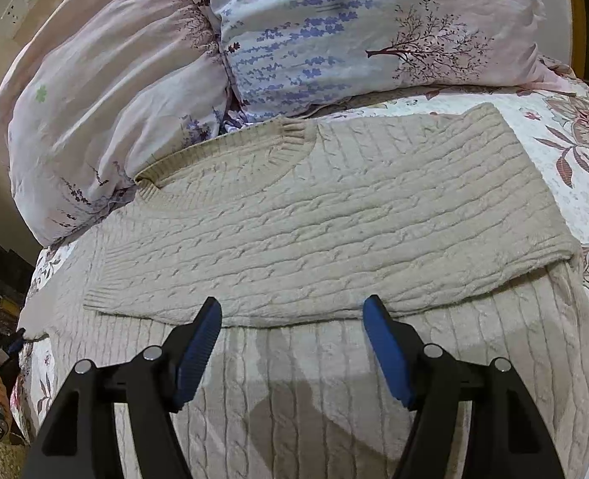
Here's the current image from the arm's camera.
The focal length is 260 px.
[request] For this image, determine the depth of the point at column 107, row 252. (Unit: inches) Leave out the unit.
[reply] 9.8
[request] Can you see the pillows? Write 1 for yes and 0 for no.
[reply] 1
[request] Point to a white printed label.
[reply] no white printed label in view
